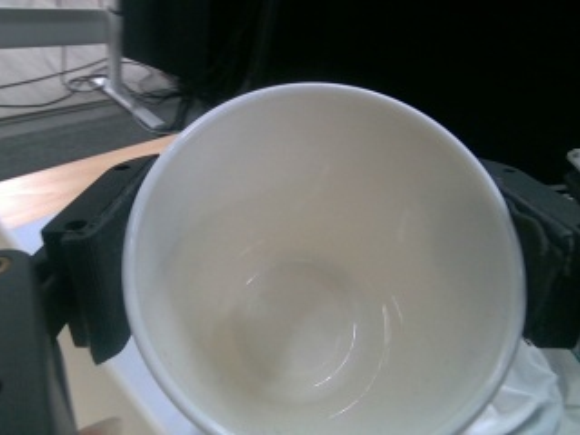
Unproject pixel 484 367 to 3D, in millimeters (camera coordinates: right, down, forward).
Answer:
(40, 30, 80)

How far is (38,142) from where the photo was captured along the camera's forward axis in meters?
1.481

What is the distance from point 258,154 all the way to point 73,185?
44.2cm

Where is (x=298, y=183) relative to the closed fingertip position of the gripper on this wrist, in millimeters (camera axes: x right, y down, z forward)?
(0, -5, 5)

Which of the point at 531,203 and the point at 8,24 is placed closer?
the point at 531,203

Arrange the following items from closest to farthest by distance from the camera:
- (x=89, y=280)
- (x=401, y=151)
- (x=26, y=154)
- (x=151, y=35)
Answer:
(x=89, y=280) < (x=401, y=151) < (x=26, y=154) < (x=151, y=35)

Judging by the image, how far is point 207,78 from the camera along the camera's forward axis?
1.905m

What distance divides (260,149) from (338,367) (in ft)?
0.205

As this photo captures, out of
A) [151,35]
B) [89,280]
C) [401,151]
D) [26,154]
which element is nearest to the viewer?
[89,280]

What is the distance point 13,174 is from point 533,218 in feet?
5.197

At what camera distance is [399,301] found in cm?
10.8

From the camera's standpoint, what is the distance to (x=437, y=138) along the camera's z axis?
0.093m

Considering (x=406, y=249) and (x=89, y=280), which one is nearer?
(x=89, y=280)

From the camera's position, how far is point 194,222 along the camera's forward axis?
0.325ft

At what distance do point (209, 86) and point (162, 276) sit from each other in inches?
78.35

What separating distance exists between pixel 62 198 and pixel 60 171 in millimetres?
55

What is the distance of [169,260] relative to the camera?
0.303ft

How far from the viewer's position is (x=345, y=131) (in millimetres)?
103

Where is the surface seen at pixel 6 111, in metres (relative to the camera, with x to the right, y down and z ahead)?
(-1.149, -0.430, 1.560)

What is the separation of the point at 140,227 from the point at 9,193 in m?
0.450

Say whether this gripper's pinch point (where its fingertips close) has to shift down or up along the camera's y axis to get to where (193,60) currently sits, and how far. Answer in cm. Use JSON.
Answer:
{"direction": "up", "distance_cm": 74.4}

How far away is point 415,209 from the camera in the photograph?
10.3cm

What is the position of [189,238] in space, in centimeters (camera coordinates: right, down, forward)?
(-2.5, 0.5, 9.9)

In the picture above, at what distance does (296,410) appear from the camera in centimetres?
9.9

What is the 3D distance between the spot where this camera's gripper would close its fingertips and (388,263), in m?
0.031

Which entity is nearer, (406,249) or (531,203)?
(531,203)

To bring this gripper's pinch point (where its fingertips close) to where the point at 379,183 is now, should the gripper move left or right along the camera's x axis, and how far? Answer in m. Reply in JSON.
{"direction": "right", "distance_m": 0.022}
